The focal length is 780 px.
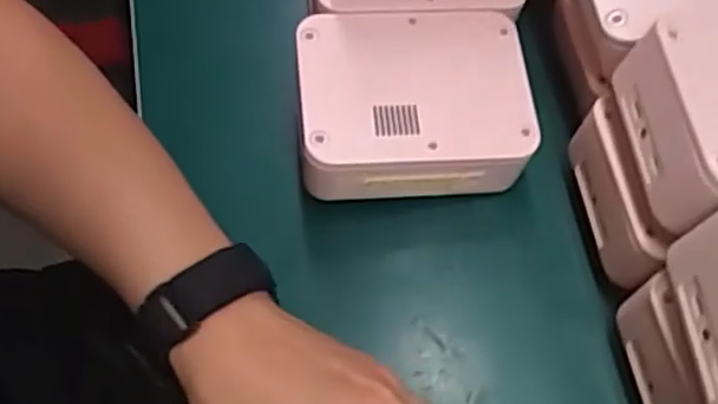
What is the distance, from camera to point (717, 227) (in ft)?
1.056

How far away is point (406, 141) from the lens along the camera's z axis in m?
0.412

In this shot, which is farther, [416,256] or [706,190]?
[416,256]

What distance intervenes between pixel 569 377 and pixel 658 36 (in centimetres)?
18.6

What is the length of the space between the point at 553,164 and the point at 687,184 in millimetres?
122

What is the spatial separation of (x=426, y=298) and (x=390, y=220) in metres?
0.050

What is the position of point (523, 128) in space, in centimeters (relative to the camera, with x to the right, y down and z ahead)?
(8.9, -4.0, 42.1)

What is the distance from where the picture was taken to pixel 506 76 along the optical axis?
1.420 ft

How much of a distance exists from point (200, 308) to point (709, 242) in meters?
0.217

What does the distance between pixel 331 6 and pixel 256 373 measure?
0.733 feet

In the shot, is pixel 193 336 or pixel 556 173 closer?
pixel 193 336

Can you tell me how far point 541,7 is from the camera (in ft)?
1.594

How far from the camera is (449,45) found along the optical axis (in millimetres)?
448

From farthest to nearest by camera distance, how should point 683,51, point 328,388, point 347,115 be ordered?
1. point 347,115
2. point 683,51
3. point 328,388

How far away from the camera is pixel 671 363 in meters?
0.363

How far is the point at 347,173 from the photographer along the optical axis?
41.0 centimetres

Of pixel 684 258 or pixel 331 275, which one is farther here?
pixel 331 275

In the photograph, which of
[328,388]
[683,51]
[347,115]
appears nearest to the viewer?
[328,388]

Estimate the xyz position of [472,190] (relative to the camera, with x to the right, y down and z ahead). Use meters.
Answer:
(0.065, -0.006, 0.445)

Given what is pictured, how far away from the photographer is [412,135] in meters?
0.413

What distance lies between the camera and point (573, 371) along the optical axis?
1.407ft

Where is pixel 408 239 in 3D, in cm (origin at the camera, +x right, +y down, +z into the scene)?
(2.9, 2.2, 45.4)
